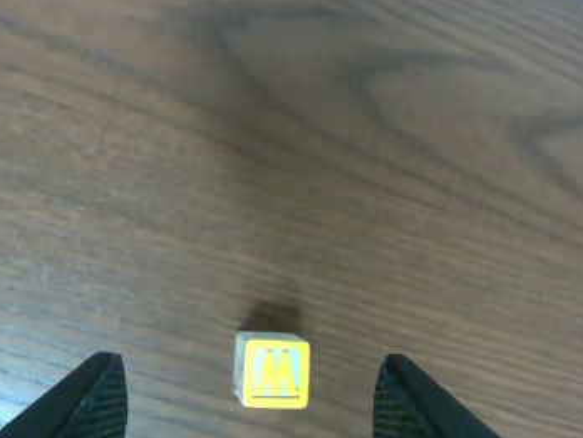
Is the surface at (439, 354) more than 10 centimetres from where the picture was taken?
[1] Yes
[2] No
[1]
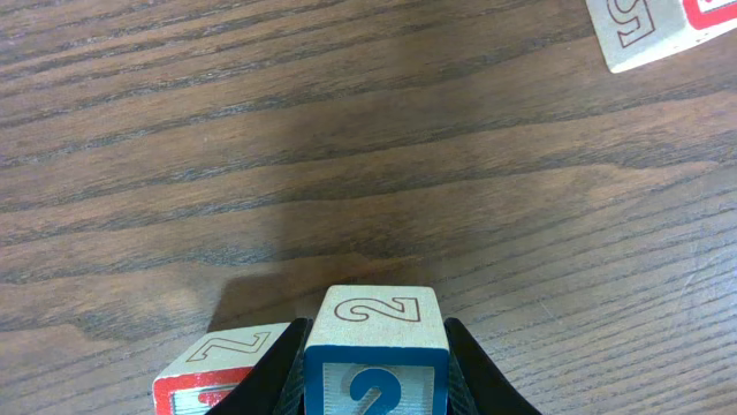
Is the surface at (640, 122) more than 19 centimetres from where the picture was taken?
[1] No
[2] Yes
[1]
